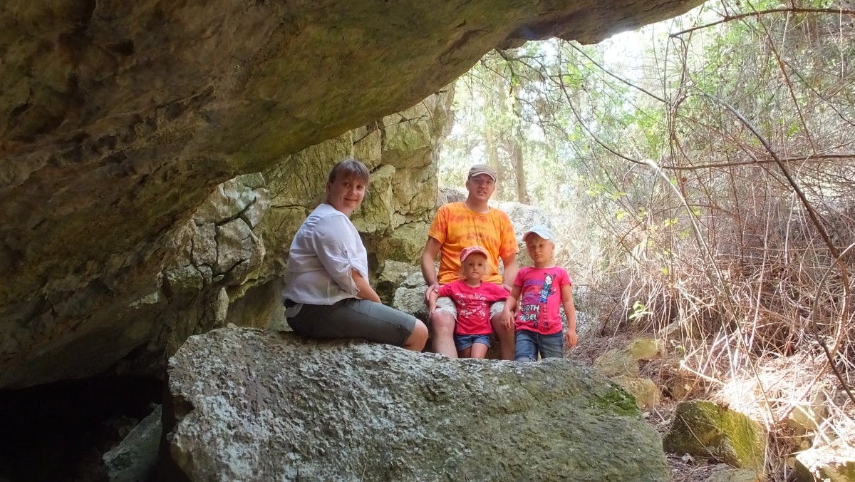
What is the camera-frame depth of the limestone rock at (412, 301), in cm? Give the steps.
Opposite edges: (391, 305), (426, 305)
True size across the line of sight ≈ 29.3 cm
Size in pixels = 426 - 391 = 35 px
Focal length ≈ 530 px
Depth = focal length × true size / size in pixels = 530 × 29.3 / 35 = 443.7 cm
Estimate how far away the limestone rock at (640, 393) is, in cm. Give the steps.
Opposite edges: (623, 375), (654, 407)
True size across the line of sight ≈ 37.7 cm
Size in pixels = √((654 - 623)² + (407 - 375)²) = 45 px
Depth = focal length × true size / size in pixels = 530 × 37.7 / 45 = 444.0 cm
